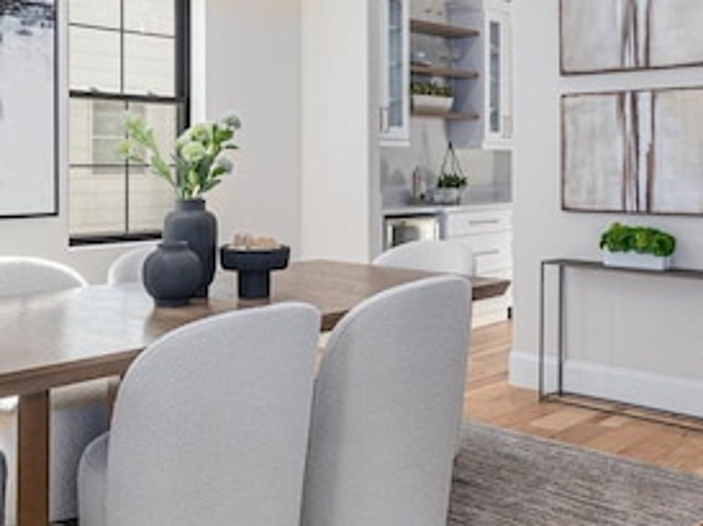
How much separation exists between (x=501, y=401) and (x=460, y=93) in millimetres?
3030

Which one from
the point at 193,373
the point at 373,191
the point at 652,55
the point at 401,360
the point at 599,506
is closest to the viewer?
the point at 193,373

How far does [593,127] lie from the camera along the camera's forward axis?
4201 mm

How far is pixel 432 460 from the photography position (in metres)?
2.59

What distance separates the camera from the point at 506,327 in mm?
6248

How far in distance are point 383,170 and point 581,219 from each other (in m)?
2.23

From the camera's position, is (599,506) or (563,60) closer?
(599,506)

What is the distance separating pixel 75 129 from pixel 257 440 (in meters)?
2.98

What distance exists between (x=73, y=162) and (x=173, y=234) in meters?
2.08

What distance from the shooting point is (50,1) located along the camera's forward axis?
4282mm

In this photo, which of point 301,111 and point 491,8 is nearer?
point 301,111

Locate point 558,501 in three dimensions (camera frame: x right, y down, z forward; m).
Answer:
(0.69, 0.78, 3.16)

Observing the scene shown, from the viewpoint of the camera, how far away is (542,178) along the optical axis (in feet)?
14.6

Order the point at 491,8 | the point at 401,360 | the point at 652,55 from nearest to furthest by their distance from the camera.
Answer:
the point at 401,360
the point at 652,55
the point at 491,8

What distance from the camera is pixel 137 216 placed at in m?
4.92

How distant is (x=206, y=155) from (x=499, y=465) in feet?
5.41

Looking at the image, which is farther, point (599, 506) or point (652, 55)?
point (652, 55)

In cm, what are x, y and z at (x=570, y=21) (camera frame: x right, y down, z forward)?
(103, -113, 423)

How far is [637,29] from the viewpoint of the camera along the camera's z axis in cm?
401

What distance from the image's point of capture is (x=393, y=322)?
7.79 feet

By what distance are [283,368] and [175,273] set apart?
0.74 metres

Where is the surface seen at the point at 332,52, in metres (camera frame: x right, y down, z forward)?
(-0.11, -1.24, 5.36)

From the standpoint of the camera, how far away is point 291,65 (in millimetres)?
5443
